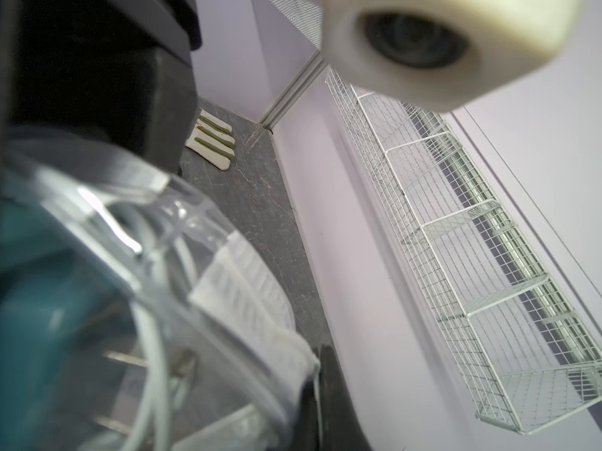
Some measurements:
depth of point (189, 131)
7.5 cm
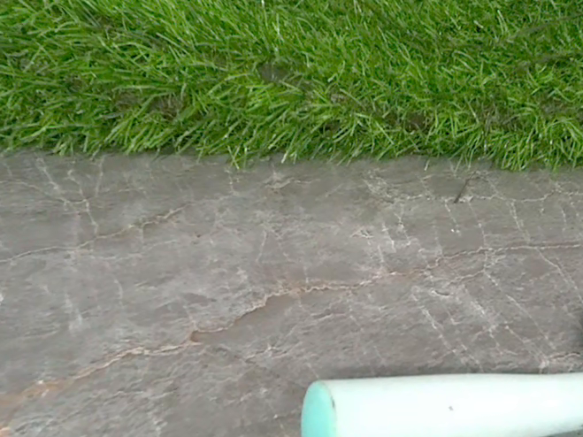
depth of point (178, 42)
25.9 cm
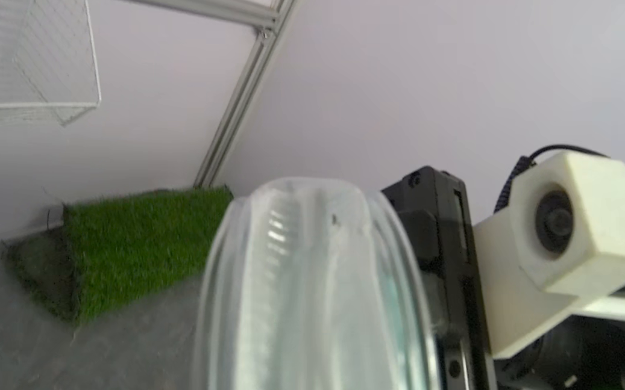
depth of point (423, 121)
70.7 cm
